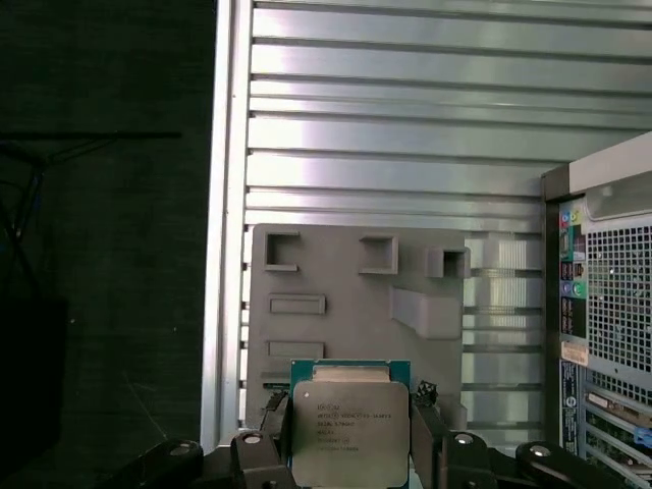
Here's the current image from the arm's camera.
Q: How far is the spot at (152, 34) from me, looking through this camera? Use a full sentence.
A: The distance from the camera to the spot at (152, 34) is 4.1 feet.
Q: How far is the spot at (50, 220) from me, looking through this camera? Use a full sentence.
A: The distance from the camera to the spot at (50, 220) is 4.0 feet.
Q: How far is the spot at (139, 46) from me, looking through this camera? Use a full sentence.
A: The distance from the camera to the spot at (139, 46) is 4.1 feet.
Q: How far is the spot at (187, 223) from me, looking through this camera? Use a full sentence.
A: The distance from the camera to the spot at (187, 223) is 4.0 feet.
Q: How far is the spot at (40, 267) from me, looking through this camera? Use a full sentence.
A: The distance from the camera to the spot at (40, 267) is 4.0 feet.
